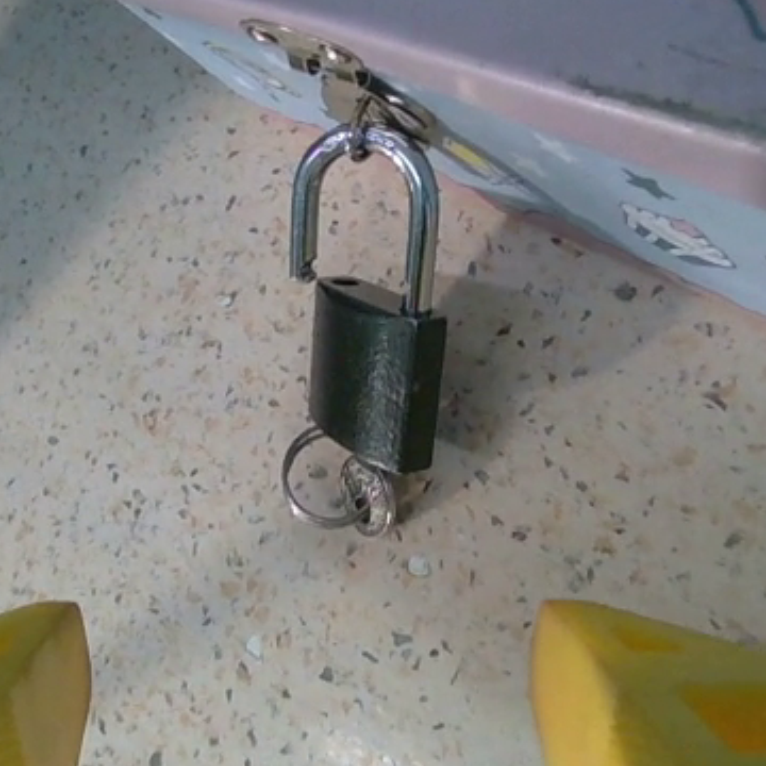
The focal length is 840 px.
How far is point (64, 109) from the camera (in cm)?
27.6
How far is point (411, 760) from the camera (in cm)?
14.6
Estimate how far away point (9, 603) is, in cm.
22.2
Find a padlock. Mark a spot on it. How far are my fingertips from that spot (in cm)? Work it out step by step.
Where the fingertips would meet: at (309, 645), depth ≈ 9.3 cm
Padlock: at (375, 337), depth ≈ 14.3 cm
Ahead = object depth - fingertip depth = 14.3 - 9.3 = 5.0 cm
Right of the fingertips ≈ 1.2 cm
Down from the fingertips ≈ -3.4 cm
Distance = √(ahead² + right² + down²) = √(5.0² + 1.2² + (-3.4)²) = 6.2 cm
